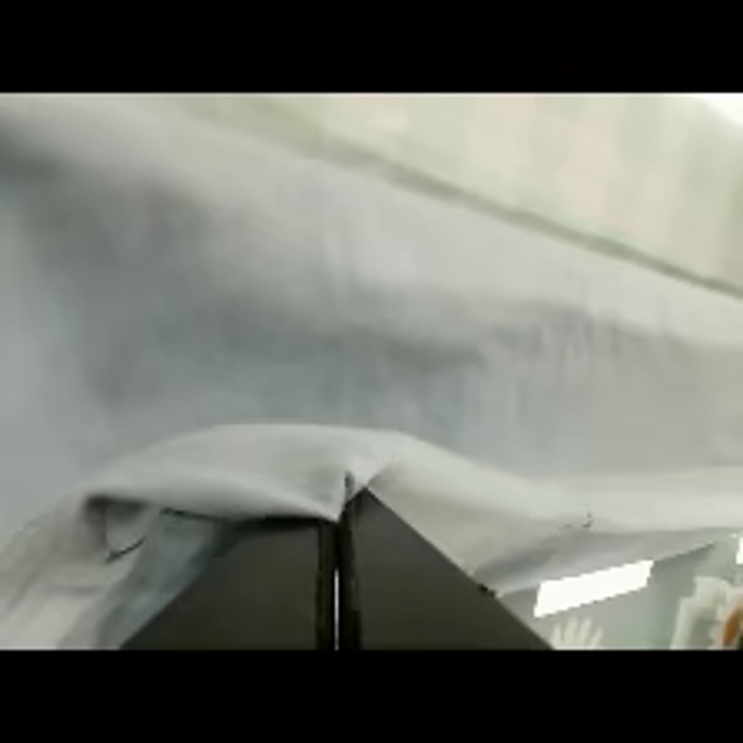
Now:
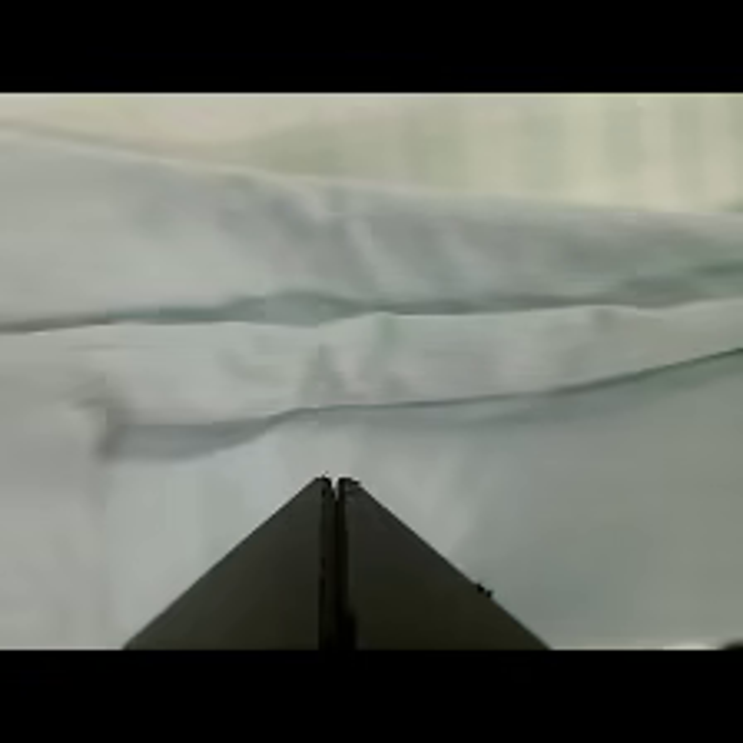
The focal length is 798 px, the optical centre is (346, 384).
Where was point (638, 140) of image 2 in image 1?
out of view
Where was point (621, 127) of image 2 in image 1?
out of view
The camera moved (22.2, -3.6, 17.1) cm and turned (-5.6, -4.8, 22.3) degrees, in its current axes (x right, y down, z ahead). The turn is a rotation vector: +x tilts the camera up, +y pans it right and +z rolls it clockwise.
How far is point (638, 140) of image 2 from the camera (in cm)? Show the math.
Same point in image 1: out of view, so can't triangulate
Depth ≈ 46.4 cm
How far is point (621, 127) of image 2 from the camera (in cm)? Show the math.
Same point in image 1: out of view, so can't triangulate
Depth ≈ 45.2 cm
